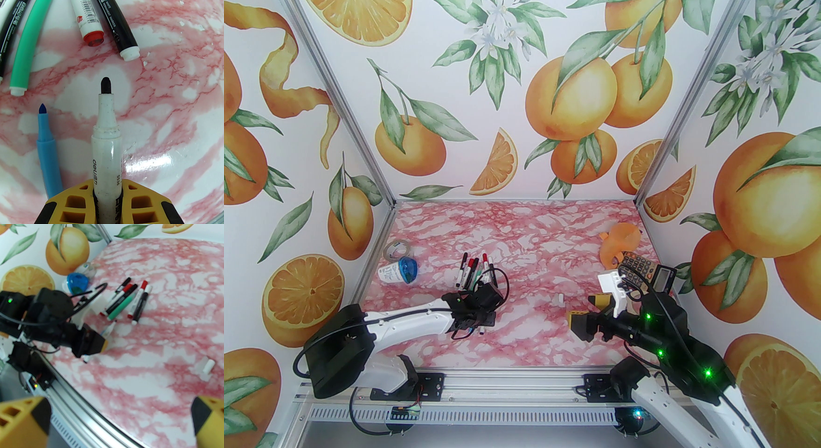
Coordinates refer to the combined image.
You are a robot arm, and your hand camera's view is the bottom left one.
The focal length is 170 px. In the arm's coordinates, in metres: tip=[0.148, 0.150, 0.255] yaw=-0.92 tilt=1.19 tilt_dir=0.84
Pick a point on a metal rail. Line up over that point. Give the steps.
Metal rail: pixel (81, 408)
Going straight down, the gripper lands at: (176, 425)
Gap right in the image ≈ -0.236 m
Gap up in the image ≈ 0.059 m
Image right, in the arm's axes = (cos(yaw), sin(yaw)) = (cos(-0.92), sin(-0.92)) = (0.606, -0.796)
Image up, in the arm's axes = (-sin(yaw), cos(yaw)) = (0.796, 0.606)
Move = gap right * image right + gap up * image up = -0.236 * (0.606, -0.796) + 0.059 * (0.796, 0.606) = (-0.096, 0.224) m
Goal = tip + move = (0.148, 0.150) + (-0.096, 0.224) = (0.052, 0.374) m
Distance to move = sqrt((-0.096)^2 + 0.224^2) = 0.244 m
Lined up to begin with (within 0.02 m)? 0.244 >= 0.02, so no
